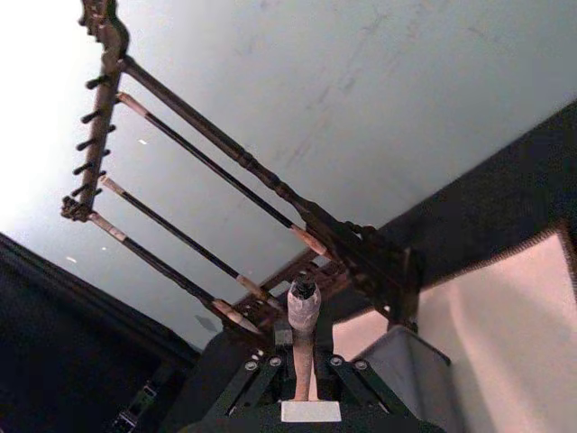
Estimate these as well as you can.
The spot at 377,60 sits 36.3 centimeters from the camera.
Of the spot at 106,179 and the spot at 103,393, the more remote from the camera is the spot at 103,393.
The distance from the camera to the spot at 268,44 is 39.2 centimeters.
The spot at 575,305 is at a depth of 20.1 centimeters.
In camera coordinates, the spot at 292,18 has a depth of 36.4 centimeters.
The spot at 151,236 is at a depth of 76.1 centimeters.
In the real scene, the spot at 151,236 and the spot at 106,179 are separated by 40.5 centimeters, point to point.
